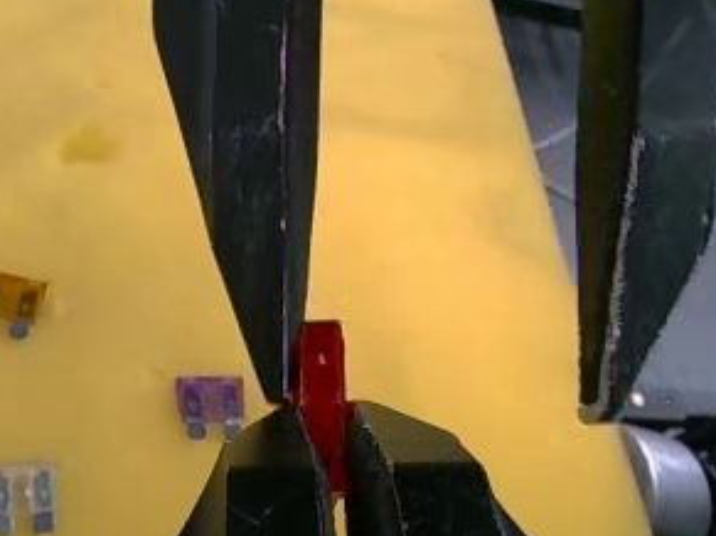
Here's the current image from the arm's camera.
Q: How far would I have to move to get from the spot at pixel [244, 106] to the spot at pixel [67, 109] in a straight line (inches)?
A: about 8.9 in
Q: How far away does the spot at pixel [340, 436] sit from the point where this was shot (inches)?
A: about 3.6 in
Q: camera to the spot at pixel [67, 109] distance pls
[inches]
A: about 12.1 in
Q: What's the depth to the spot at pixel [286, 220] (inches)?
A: about 4.0 in
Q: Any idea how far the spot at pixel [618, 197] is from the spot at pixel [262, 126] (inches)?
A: about 1.4 in
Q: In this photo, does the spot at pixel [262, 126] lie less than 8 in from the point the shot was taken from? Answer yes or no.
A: yes
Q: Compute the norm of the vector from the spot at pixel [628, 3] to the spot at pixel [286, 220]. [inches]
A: about 1.5 in
